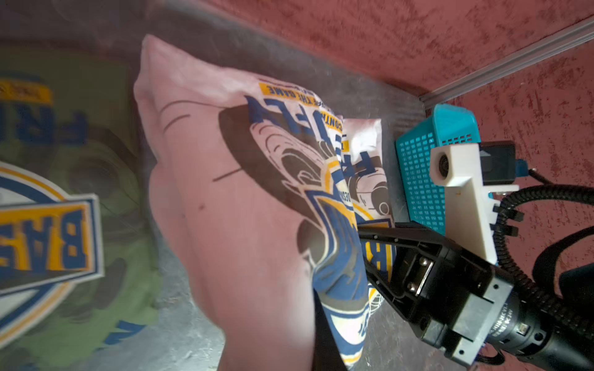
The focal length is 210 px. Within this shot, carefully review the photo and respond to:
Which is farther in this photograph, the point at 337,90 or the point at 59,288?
the point at 337,90

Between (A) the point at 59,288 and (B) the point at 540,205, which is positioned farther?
(B) the point at 540,205

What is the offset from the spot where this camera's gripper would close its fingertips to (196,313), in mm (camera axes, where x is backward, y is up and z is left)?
(-133, -82, 107)

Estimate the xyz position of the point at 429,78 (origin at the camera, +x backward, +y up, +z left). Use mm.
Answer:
(-557, 265, -360)

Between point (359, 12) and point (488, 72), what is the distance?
1.444 feet

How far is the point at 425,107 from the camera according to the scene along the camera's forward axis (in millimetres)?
645

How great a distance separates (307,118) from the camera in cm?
15.4

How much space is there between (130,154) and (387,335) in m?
0.488

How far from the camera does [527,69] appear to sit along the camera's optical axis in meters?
0.499

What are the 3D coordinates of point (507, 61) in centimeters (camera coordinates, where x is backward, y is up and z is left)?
(-50.6, 27.8, -51.6)

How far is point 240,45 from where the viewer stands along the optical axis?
30.3 centimetres

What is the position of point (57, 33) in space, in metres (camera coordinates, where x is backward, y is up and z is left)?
(-0.194, 0.131, 0.221)

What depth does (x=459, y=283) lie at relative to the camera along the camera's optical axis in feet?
0.479

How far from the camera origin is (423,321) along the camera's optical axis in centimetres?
14.9

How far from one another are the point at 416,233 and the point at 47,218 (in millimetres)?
286

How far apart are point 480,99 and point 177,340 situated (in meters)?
0.810

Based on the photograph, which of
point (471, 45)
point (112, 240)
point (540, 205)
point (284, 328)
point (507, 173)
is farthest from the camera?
point (540, 205)

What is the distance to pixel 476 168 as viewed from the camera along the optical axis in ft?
0.512

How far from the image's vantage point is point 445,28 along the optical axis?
389mm

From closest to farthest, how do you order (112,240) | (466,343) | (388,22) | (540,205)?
(466,343)
(112,240)
(388,22)
(540,205)

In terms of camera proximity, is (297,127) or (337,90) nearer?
(297,127)

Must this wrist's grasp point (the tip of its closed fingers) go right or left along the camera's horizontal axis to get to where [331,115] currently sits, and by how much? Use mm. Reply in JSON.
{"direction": "right", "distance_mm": 35}

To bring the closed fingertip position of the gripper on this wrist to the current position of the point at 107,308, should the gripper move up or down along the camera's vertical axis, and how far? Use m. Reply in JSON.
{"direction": "down", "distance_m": 0.043}

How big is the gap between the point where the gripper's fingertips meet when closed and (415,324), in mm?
114

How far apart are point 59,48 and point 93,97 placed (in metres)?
0.069

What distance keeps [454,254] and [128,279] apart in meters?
0.263

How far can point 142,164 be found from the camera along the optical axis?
0.707 ft
